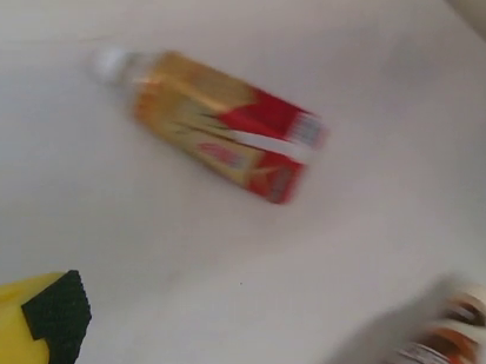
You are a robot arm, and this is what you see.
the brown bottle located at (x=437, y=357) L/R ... right
